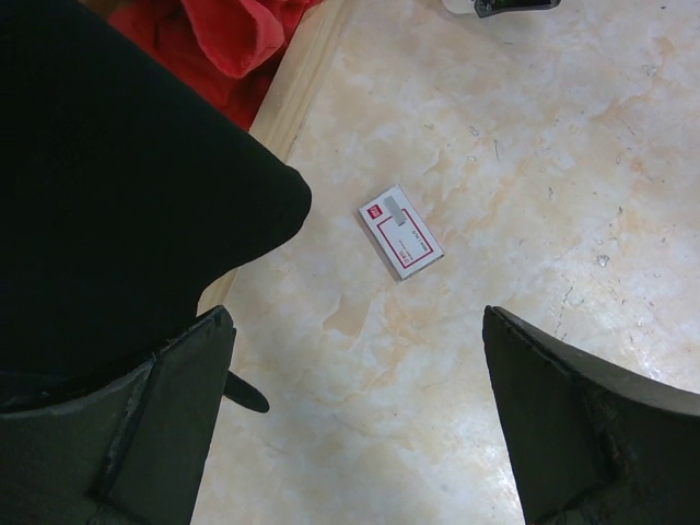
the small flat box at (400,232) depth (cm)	34
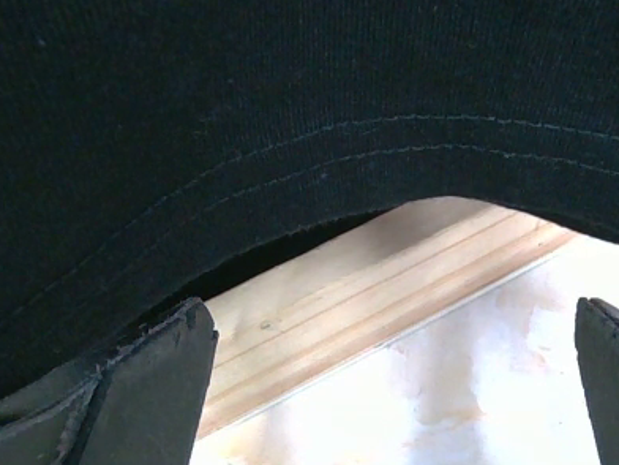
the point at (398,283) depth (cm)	20
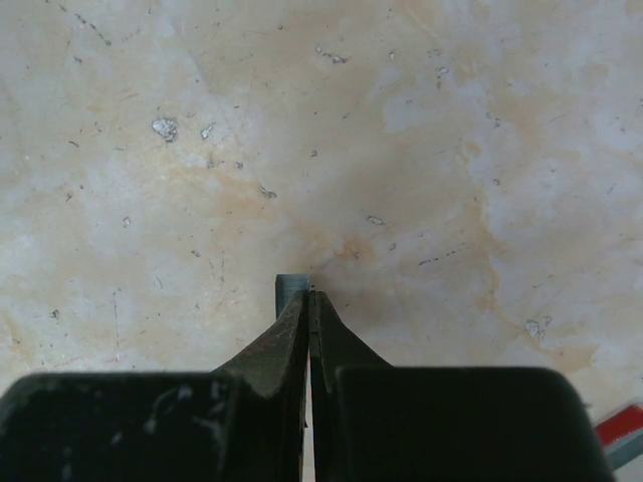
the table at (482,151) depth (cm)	15
